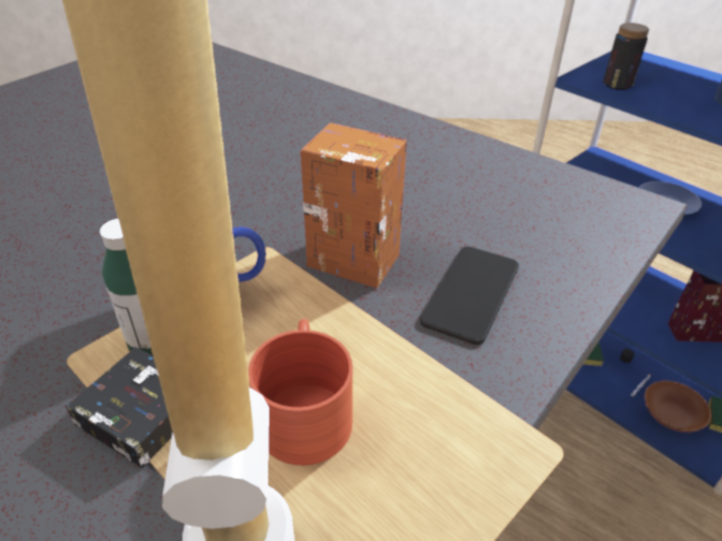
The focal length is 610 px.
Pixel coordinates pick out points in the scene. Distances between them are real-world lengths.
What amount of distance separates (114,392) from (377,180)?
317 millimetres

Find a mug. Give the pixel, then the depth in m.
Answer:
(304,382), 0.581 m

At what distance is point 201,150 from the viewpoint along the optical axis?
0.228 meters

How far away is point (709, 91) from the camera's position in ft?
4.291

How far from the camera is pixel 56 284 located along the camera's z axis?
2.287 feet

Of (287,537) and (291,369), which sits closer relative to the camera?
(287,537)

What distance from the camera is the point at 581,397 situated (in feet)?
5.659

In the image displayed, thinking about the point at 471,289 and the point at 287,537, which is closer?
the point at 287,537

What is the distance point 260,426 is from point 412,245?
0.422m

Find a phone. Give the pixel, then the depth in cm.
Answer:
[470,295], 68.0 cm

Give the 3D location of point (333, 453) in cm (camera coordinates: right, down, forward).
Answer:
(-2.4, 15.9, 52.7)

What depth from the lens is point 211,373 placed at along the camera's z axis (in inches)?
11.80

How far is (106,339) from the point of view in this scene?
63.0cm

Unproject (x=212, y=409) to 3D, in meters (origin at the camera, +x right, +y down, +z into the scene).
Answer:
(-0.078, 0.073, 0.317)

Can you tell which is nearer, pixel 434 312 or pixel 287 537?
pixel 287 537

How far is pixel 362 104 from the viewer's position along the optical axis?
1066 mm

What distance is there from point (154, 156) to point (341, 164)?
1.327ft

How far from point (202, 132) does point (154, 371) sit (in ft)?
1.278

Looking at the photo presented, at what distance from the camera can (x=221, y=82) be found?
113.4cm

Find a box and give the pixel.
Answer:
(352, 202)
